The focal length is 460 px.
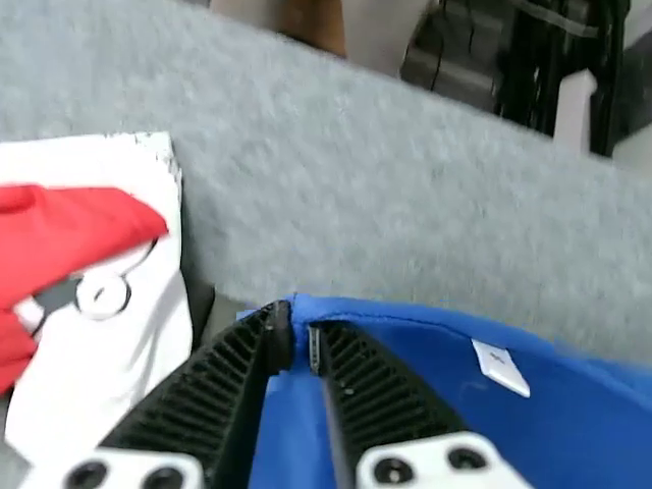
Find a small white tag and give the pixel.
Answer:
(501, 367)

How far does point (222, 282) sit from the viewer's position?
319mm

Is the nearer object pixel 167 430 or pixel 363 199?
pixel 167 430

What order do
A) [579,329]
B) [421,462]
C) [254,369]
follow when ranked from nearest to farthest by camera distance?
[421,462] < [254,369] < [579,329]

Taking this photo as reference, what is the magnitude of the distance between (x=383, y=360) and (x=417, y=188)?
0.874ft

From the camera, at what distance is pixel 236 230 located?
329 millimetres

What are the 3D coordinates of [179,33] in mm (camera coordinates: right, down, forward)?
(-107, -163, 369)

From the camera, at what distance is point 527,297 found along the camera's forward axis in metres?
0.337

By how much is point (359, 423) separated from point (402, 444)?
1.0cm

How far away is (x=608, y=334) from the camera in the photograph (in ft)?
1.103

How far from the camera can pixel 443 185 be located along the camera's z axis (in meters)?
0.356

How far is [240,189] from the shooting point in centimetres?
33.9

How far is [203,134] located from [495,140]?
231 millimetres

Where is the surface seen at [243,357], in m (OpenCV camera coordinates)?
(-0.017, 0.028, 0.110)

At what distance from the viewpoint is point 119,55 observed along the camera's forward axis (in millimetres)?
363

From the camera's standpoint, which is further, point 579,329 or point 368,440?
point 579,329

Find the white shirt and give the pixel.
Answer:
(72,397)

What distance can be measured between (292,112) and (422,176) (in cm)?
11.2

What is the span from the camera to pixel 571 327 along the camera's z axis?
334mm
